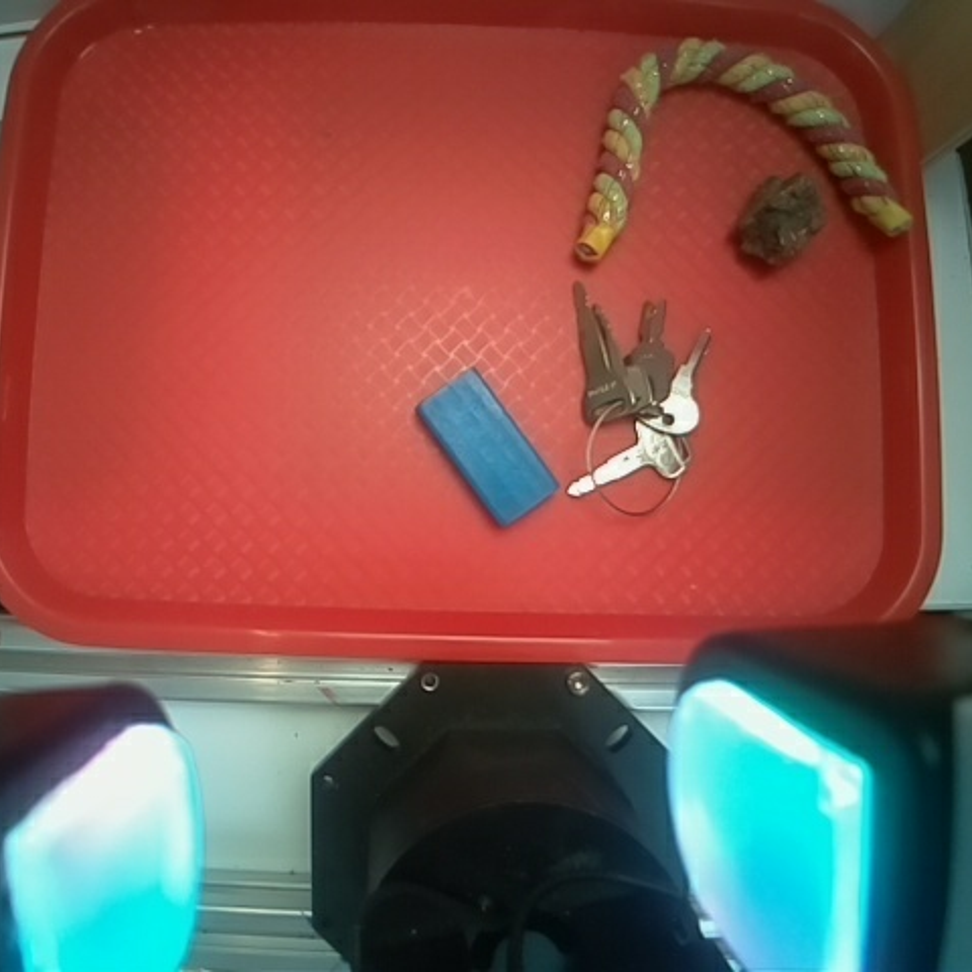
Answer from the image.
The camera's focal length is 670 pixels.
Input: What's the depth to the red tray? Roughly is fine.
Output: 11 inches
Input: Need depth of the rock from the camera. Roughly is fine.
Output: 11 inches
